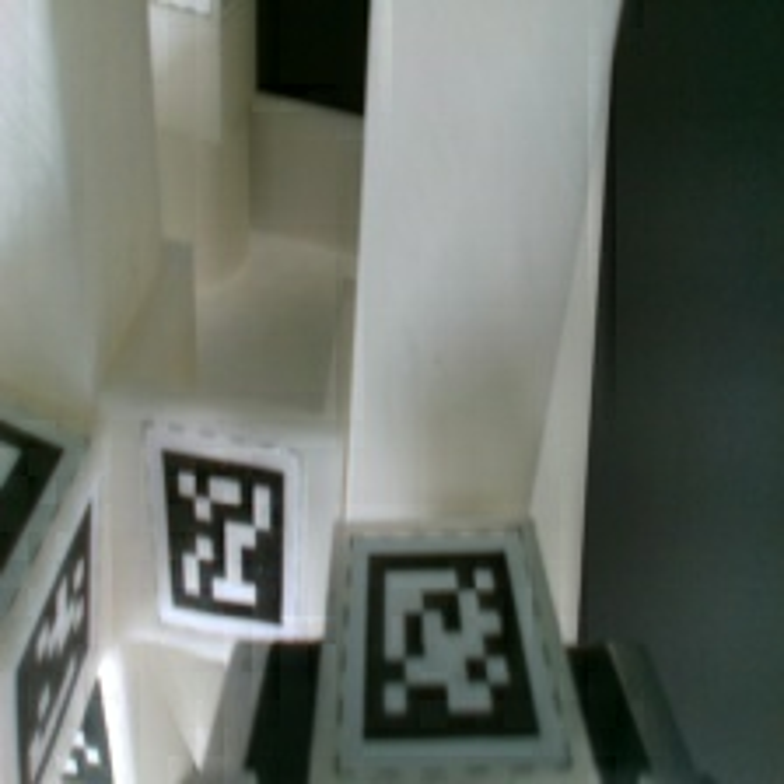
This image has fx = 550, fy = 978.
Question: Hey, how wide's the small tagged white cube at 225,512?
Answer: The small tagged white cube at 225,512 is approximately 2.4 cm in width.

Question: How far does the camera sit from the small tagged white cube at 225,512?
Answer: The distance from the camera to the small tagged white cube at 225,512 is 9.1 cm.

